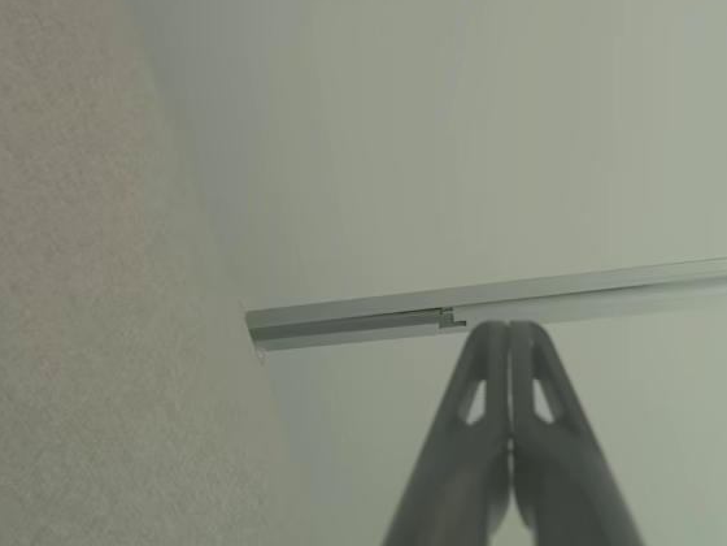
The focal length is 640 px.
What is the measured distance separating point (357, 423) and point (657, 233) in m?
0.466

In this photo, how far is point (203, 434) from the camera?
0.361m

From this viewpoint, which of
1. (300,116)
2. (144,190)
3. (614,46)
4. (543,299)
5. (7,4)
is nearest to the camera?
(7,4)

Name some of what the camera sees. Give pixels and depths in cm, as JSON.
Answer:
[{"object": "ceiling rail", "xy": [726, 271], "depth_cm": 70.0}]

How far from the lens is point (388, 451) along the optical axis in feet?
2.962

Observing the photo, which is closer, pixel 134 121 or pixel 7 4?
pixel 7 4

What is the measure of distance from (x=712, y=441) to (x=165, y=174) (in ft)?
2.652

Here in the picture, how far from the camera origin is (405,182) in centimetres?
68.4

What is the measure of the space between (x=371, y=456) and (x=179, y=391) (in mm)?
605

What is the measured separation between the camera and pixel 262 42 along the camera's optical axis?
621 millimetres

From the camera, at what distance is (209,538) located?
1.136ft

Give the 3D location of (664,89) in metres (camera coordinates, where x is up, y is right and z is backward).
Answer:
(0.189, 0.302, -0.600)

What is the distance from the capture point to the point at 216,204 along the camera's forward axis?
2.332 feet

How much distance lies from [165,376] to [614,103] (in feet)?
1.639

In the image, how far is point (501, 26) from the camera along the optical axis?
1.936 ft

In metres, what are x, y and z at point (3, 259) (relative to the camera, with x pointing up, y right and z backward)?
(0.004, -0.119, -0.246)

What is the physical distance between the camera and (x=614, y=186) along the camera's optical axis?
0.664 metres

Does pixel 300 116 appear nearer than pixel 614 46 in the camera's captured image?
No
